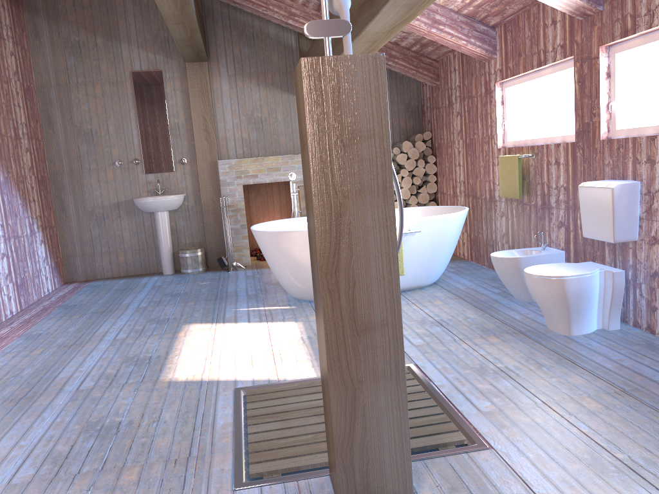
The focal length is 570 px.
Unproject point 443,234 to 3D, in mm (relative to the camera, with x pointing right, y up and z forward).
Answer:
(963, 106, 4838)

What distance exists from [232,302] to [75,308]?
1563mm

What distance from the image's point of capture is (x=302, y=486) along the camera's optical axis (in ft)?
6.87

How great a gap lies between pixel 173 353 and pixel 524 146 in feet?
10.5

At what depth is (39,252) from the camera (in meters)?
6.17

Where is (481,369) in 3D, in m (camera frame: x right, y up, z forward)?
(0.82, -0.66, 3.07)

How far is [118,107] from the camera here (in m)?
6.74

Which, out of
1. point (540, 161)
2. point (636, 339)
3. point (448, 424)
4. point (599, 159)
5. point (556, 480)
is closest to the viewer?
point (556, 480)

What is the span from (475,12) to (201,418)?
3.95m

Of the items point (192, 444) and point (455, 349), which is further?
point (455, 349)

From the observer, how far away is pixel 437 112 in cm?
671

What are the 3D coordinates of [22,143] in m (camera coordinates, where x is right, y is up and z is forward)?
(-3.23, 1.09, 6.00)

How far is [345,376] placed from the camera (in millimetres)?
1838

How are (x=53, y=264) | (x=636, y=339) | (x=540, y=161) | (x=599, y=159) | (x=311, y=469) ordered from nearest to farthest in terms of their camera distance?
(x=311, y=469), (x=636, y=339), (x=599, y=159), (x=540, y=161), (x=53, y=264)

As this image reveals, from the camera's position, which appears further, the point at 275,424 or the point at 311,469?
the point at 275,424

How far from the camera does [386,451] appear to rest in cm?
189

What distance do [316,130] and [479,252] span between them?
14.7 feet

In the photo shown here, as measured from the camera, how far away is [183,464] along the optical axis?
232 centimetres

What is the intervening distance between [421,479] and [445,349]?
1.42m

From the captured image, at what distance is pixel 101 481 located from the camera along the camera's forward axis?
2.25m

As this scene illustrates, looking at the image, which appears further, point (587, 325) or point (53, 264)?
point (53, 264)

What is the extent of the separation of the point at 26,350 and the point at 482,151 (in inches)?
169

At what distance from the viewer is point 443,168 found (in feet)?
22.1
